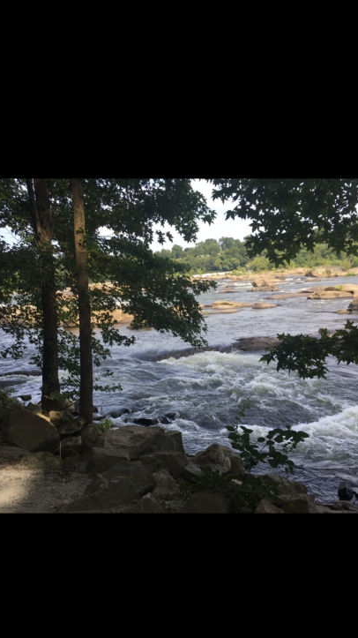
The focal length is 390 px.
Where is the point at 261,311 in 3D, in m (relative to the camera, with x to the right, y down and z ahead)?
(4.55, -0.42, 22.09)

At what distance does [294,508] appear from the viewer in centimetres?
336

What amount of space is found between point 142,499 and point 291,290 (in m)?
28.3

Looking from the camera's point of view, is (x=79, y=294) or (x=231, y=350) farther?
(x=231, y=350)

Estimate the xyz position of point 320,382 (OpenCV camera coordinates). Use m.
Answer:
(3.69, 1.66, 10.36)

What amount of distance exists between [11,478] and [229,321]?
52.6 feet

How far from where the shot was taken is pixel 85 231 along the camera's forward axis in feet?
19.5

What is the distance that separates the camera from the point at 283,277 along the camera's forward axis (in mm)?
41159

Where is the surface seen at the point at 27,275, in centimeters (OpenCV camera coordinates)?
(-200, -57, 518)

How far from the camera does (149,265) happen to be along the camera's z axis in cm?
663

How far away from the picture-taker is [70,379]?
641 centimetres

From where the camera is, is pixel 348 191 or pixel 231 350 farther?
pixel 231 350

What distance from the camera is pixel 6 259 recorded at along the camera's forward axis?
5134 mm

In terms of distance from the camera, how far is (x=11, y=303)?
6827 mm

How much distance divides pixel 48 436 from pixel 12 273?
2.31 metres

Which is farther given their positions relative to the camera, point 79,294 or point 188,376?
point 188,376

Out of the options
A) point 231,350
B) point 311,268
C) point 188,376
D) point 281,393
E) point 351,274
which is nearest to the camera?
point 281,393

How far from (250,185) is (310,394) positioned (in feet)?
23.3

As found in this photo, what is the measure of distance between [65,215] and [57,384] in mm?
2870

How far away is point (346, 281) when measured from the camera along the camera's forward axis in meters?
30.4

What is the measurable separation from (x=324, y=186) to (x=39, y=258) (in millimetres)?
3685

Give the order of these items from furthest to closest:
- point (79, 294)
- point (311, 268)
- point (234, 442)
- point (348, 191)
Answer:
1. point (311, 268)
2. point (79, 294)
3. point (348, 191)
4. point (234, 442)

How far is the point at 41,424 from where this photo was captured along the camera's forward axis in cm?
551
